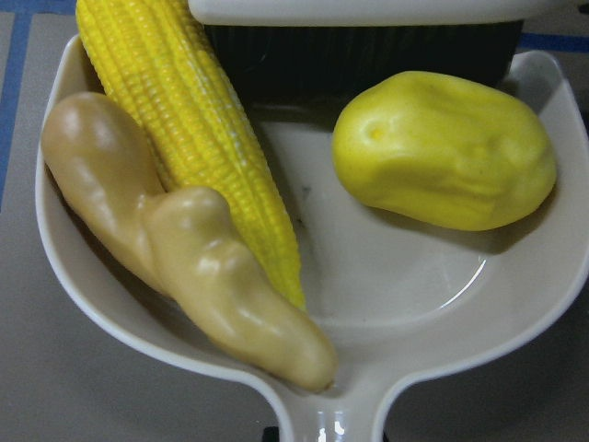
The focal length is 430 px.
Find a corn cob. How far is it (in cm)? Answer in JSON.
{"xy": [152, 57], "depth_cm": 17.1}
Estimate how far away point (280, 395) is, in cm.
13.3
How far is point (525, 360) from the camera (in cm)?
21.8
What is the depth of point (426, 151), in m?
0.161
